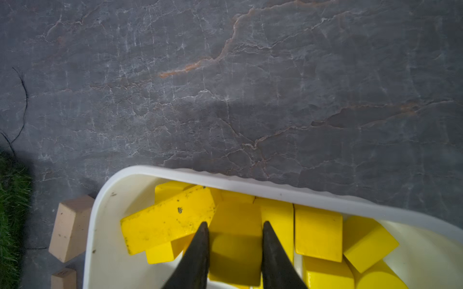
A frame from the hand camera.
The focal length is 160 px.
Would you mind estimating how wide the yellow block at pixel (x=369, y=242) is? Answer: 2.9 cm
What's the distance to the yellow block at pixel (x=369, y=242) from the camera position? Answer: 10.4 cm
